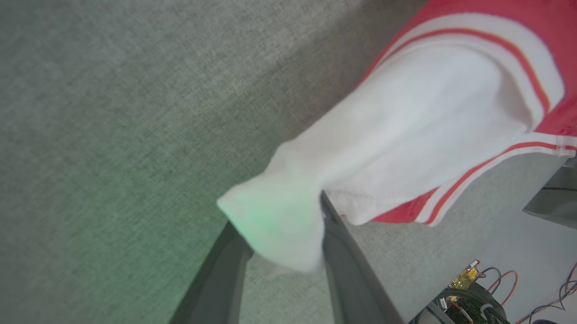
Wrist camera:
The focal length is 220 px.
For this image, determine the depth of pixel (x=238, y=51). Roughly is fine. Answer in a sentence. The z-distance from the camera to pixel (x=238, y=51) is 85 mm.
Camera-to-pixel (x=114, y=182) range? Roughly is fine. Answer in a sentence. Pixel (x=114, y=182) lies at roughly 84 mm from the camera.
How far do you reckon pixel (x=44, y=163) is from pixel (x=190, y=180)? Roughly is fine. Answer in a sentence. A straight line from pixel (x=44, y=163) to pixel (x=190, y=180) would be 52 mm long.
